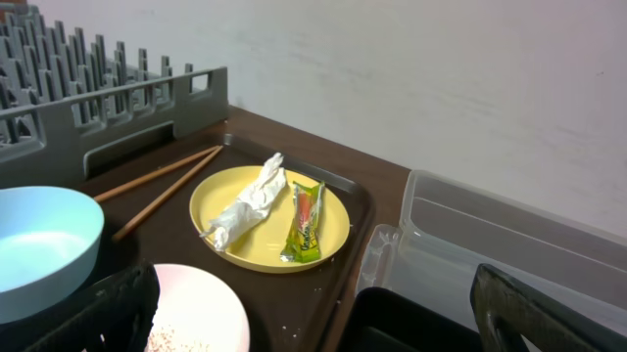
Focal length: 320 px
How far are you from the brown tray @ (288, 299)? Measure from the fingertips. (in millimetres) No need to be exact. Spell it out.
Two hundred thirteen millimetres
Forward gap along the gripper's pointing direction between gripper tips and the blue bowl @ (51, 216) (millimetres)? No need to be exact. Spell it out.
One hundred sixty-five millimetres
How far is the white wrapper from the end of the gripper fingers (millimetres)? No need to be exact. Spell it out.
Two hundred sixty-eight millimetres
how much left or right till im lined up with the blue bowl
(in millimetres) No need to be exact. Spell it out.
Two hundred thirty-one millimetres to the left
